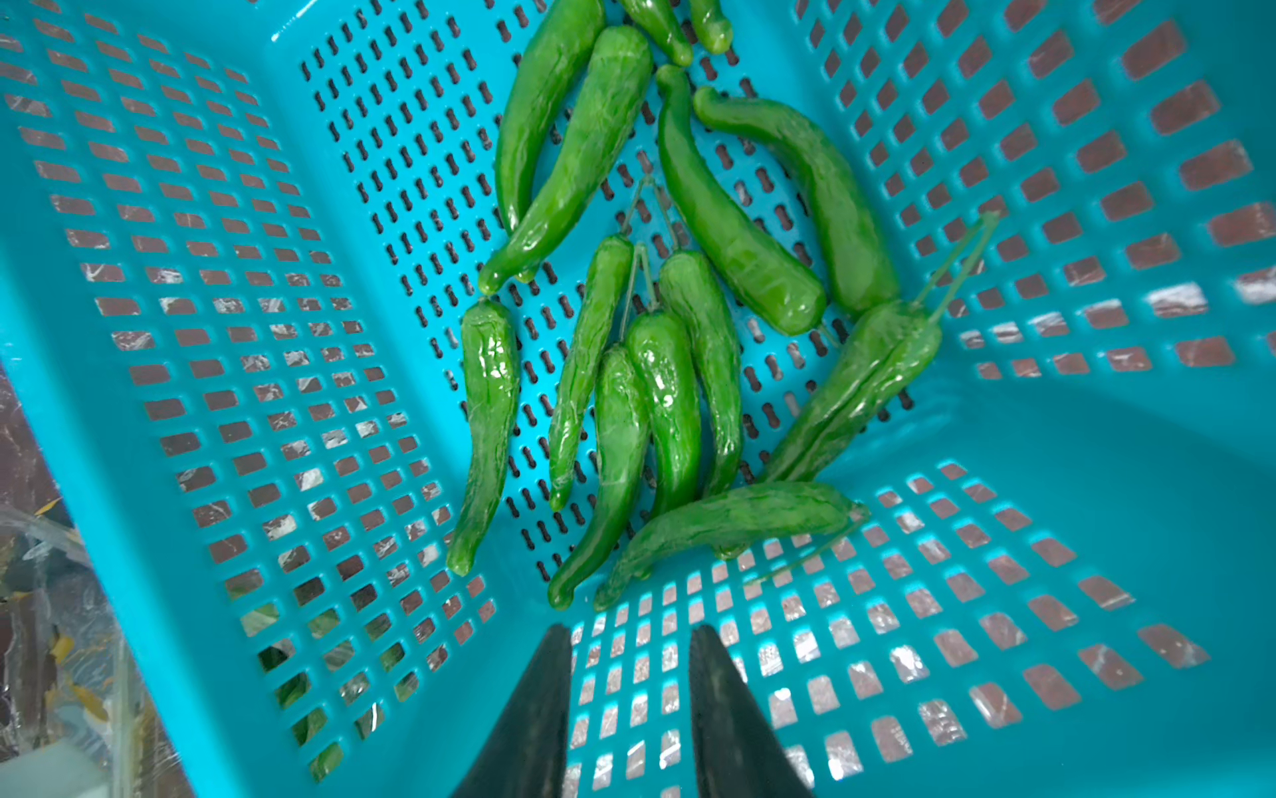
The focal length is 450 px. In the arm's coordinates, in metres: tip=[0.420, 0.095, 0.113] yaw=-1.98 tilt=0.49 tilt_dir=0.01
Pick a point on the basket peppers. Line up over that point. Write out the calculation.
Basket peppers: pixel (664, 388)
Going straight down, the gripper lands at: (670, 539)
Offset right in the image ≈ -0.002 m
Offset up in the image ≈ 0.052 m
Image right, in the arm's axes = (cos(yaw), sin(yaw)) = (cos(-1.98), sin(-1.98)) = (-0.398, -0.917)
Image up, in the arm's axes = (-sin(yaw), cos(yaw)) = (0.917, -0.398)
Move = offset right * image right + offset up * image up = -0.002 * (-0.398, -0.917) + 0.052 * (0.917, -0.398) = (0.048, -0.019) m
Target = tip + move = (0.420, 0.095) + (0.048, -0.019) = (0.468, 0.076) m
Distance to move = sqrt(0.048^2 + (-0.019)^2) = 0.052 m
Already lined up (within 0.02 m)? 0.052 >= 0.02, so no
